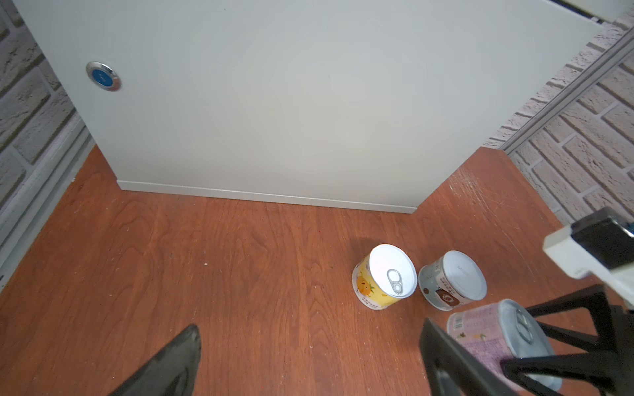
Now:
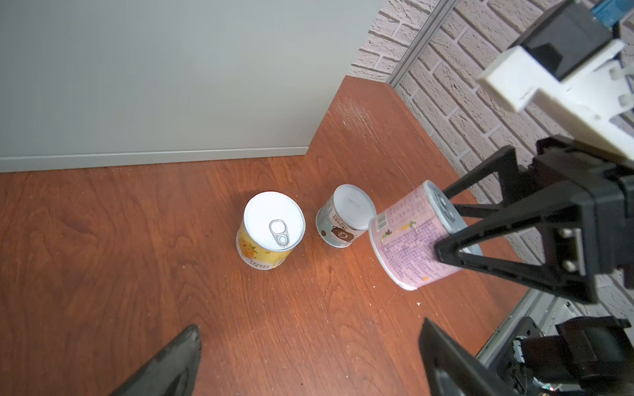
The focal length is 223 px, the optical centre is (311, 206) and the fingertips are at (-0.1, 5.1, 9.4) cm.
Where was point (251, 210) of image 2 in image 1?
[374, 256]
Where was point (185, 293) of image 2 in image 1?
[315, 308]
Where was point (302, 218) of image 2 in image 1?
[414, 273]
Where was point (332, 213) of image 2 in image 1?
[439, 275]
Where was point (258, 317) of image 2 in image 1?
[364, 348]
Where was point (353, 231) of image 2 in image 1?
[460, 298]
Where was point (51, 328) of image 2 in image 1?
[241, 304]
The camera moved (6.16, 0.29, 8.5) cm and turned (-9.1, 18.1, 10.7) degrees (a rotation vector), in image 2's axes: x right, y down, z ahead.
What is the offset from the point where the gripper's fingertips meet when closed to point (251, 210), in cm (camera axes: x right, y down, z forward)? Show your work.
Match in image 1: (374, 256)
Lens distortion: small
With the camera's turn undone = (374, 256) rotated by (9.1, -18.1, -10.7) degrees = (306, 213)
Shift in x = 306 - 251 = 55 px
Pixels from centre = 306 - 311 = -5 px
Depth = (focal length * move right - pixels from centre * move ahead) / shift = (223 * 6.16 - (-5) * 8.5) / 55 = (1373.68 - (-42.5)) / 55 = 1416.18 / 55 = 25.7 cm
Right of the camera = (x - centre x) * depth / focal length = (251 - 311) * 25.7 / 223 = -6.9 cm
Down from the camera = (y - centre y) * depth / focal length = (210 - 206) * 25.7 / 223 = 0.5 cm
Offset = (right, down, depth) - fingertips = (-6.9, 0.5, 25.7) - (-0.1, 5.1, 9.4) = (-6.8, -4.6, 16.3) cm
Would closing now pinch that exact spot? no
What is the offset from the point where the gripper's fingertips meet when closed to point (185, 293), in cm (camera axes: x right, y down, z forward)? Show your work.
Match in image 1: (315, 308)
Lens distortion: small
With the camera's turn undone = (315, 308) rotated by (9.1, -18.1, -10.7) degrees = (260, 274)
Shift in x = 260 - 185 = 75 px
Pixels from centre = 260 - 311 = -51 px
Depth = (focal length * move right - pixels from centre * move ahead) / shift = (223 * 6.16 - (-51) * 8.5) / 75 = (1373.68 - (-433.5)) / 75 = 1807.18 / 75 = 24.1 cm
Right of the camera ~ -13.6 cm
Down from the camera ~ 8.8 cm
Offset = (right, down, depth) - fingertips = (-13.6, 8.8, 24.1) - (-0.1, 5.1, 9.4) = (-13.5, 3.7, 14.7) cm
Would closing now pinch that exact spot? no
